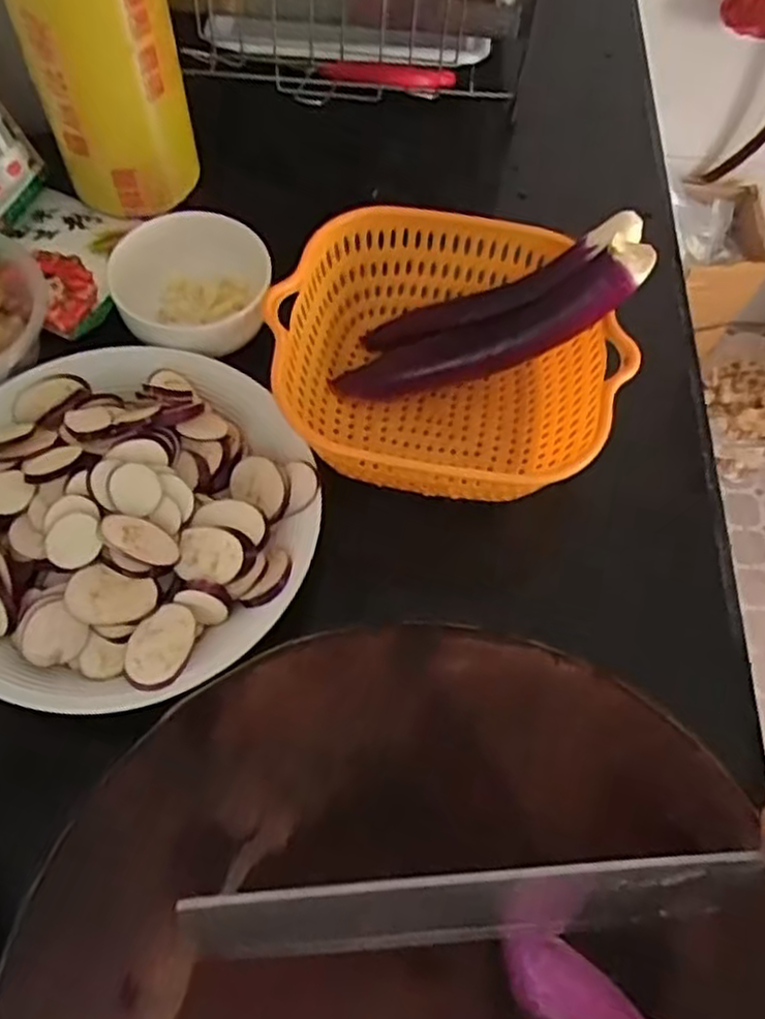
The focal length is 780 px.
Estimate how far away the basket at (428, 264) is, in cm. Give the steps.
Endpoints: (271, 360), (642, 360)
True span ≈ 23.4 cm
Span in the image = 642 − 271 = 371 px
Distance = focal length × true span ÷ span in the image = 780 × 23.4 ÷ 371 = 49.2 cm
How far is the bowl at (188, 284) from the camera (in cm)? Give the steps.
Endpoints: (107, 281), (271, 281)
True span ≈ 10.9 cm
Span in the image = 271 − 107 = 164 px
Distance = focal length × true span ÷ span in the image = 780 × 10.9 ÷ 164 = 51.8 cm
